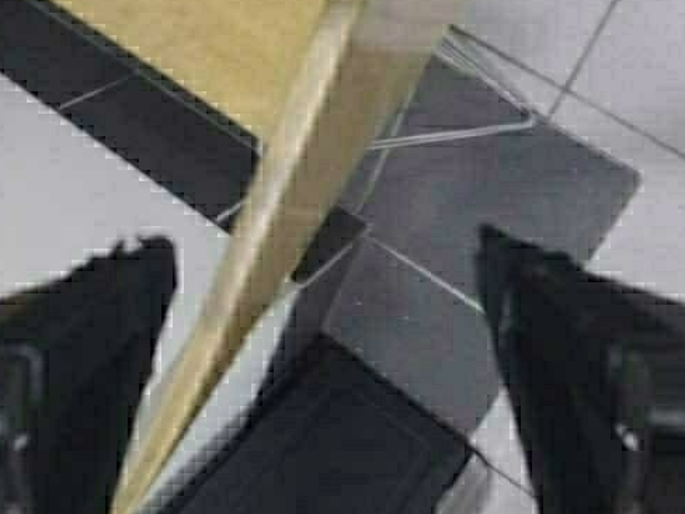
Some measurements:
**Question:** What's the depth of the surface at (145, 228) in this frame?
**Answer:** 101 centimeters

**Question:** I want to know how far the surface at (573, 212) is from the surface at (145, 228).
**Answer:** 48 centimeters

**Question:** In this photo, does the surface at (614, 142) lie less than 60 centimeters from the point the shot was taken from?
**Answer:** No

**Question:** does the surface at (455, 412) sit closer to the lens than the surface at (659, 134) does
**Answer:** No

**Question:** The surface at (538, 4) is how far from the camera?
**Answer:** 93 centimeters

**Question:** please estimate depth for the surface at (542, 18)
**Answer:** 93 centimeters

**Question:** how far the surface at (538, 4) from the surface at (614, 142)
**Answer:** 17 centimeters

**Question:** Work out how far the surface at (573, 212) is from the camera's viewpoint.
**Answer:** 102 centimeters

